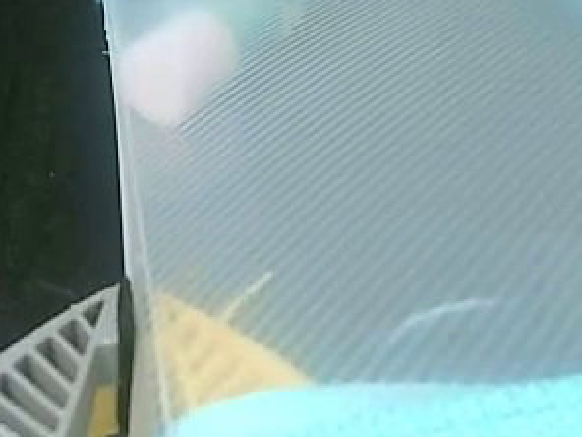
[INFO] depth at the spot at 87,174: 0.28 metres
[INFO] estimated depth of the spot at 83,91: 0.27 metres
[INFO] the spot at 103,119 observed depth: 0.27 metres
[INFO] the spot at 97,272 depth estimate: 0.28 metres
[INFO] Distance (the spot at 103,119, the spot at 83,91): 0.01 metres
